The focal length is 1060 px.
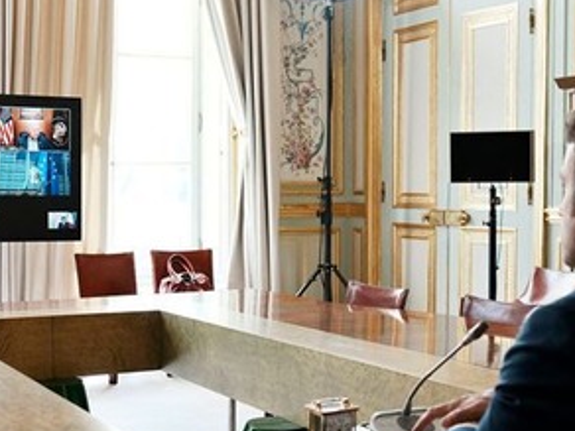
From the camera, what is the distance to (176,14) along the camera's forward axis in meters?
6.81

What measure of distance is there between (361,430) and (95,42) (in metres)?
4.67

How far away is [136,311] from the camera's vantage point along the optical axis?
3.45m

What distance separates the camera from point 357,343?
8.89 ft

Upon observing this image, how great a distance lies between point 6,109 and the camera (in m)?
4.55

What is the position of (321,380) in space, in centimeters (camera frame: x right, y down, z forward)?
(8, 40, 256)

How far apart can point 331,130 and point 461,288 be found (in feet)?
4.97

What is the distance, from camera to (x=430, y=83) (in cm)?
635

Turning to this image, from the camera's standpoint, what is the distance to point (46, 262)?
5.93 meters

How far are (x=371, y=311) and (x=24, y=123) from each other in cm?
197

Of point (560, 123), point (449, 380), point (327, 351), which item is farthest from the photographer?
point (560, 123)

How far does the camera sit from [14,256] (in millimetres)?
5833

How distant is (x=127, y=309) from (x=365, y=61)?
3807 mm

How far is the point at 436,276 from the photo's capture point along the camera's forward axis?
6245mm

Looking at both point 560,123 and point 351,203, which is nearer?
point 560,123

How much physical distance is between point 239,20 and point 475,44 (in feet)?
4.93

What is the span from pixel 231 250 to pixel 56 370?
11.0ft

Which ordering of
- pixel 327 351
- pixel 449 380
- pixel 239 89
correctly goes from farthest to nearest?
pixel 239 89 > pixel 327 351 > pixel 449 380

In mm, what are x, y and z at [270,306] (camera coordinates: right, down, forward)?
(-58, 311, 3618)

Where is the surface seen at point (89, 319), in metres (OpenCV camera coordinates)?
(-0.64, 0.34, 3.39)

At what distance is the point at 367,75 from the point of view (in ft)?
22.6

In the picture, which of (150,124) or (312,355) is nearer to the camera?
(312,355)

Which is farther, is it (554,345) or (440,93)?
(440,93)
